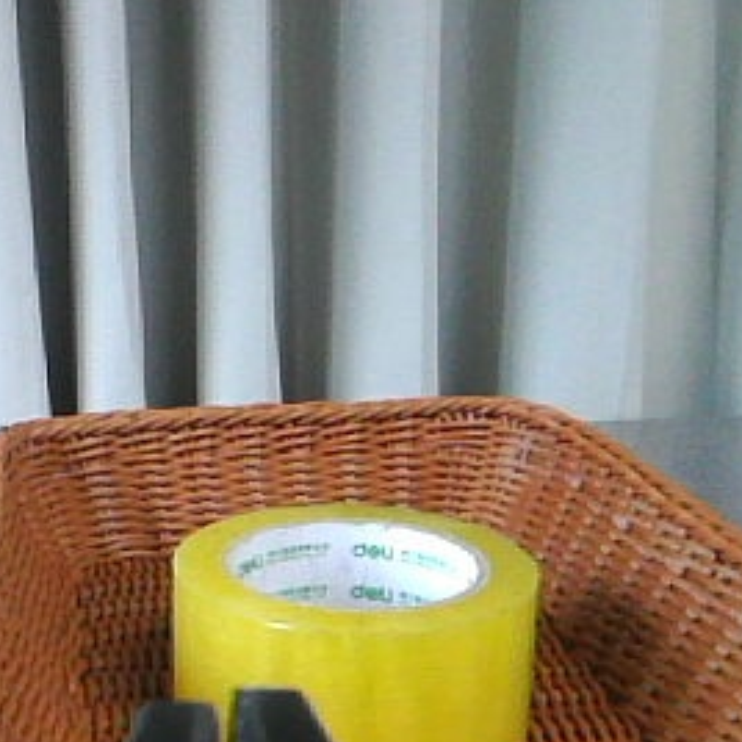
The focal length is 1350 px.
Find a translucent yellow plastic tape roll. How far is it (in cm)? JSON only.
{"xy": [405, 699], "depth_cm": 36.5}
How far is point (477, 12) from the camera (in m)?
0.74
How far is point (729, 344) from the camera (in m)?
0.80
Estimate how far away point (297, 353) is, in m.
0.78
